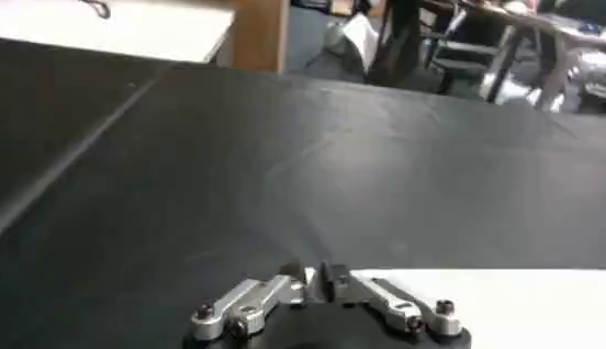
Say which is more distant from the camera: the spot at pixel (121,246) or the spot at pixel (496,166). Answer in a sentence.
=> Comparing how far the spot at pixel (121,246) and the spot at pixel (496,166) are from the camera, the farther is the spot at pixel (496,166).
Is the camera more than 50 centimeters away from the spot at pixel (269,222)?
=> no
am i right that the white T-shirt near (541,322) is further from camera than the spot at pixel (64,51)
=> no
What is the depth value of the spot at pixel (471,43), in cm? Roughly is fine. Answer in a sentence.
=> Along the camera's viewing axis, the spot at pixel (471,43) is 360 centimeters out.
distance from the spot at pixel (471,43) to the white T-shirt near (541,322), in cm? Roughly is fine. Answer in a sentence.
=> The spot at pixel (471,43) and the white T-shirt near (541,322) are 396 centimeters apart.
